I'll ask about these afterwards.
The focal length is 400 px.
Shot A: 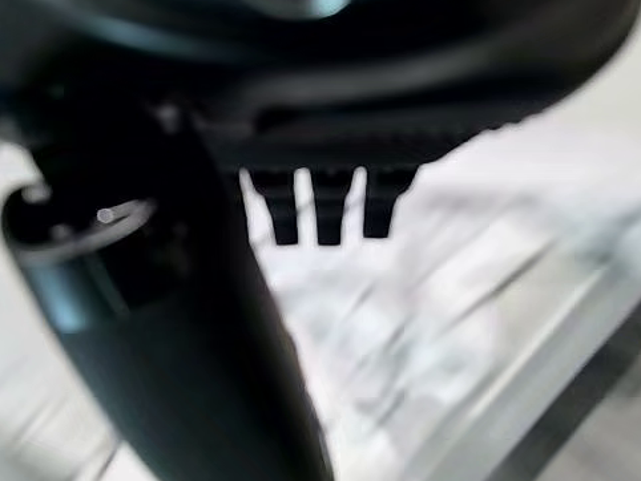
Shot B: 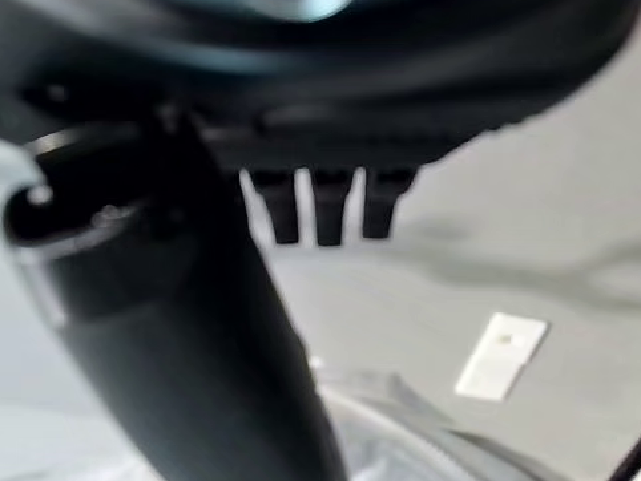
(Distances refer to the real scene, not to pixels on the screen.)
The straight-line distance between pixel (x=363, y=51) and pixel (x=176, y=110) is 2.8 centimetres.
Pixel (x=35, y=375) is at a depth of 59.4 centimetres.
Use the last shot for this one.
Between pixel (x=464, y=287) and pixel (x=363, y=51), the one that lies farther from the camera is pixel (x=464, y=287).
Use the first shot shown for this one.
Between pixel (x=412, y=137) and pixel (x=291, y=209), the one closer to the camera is pixel (x=412, y=137).
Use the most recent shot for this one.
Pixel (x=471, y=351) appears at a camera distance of 63.6 centimetres.
